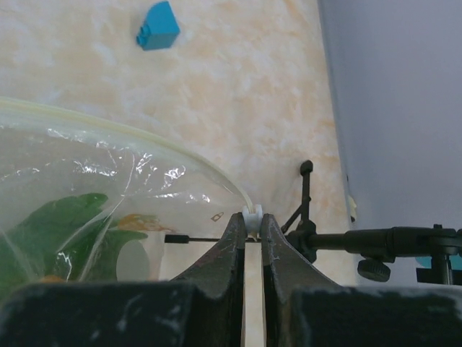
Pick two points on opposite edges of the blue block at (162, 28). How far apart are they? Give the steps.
Actual size ≈ 3.1 cm
Edges: (144, 20), (176, 35)
Size in pixels = sqrt((176 - 144)^2 + (35 - 20)^2) = 35 px
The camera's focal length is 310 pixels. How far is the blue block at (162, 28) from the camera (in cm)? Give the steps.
Distance = focal length * actual size / size in pixels = 310 * 3.1 / 35 = 27.5 cm
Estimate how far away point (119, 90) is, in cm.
28.4
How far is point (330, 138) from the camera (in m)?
0.44
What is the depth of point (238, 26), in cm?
37.7
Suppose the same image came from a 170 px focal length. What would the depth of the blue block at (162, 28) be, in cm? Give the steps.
Distance = focal length * actual size / size in pixels = 170 * 3.1 / 35 = 15.1 cm
